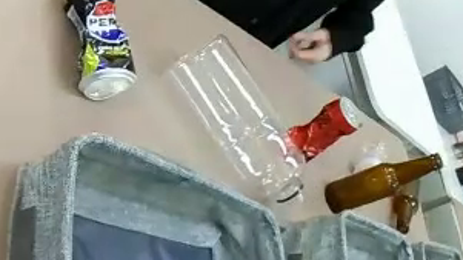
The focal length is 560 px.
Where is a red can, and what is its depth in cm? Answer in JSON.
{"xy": [336, 122], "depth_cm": 75.8}
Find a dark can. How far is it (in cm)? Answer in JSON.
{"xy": [108, 73], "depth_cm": 51.0}
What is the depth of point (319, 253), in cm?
63.9
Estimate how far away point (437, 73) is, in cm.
217.0
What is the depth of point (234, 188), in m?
0.692
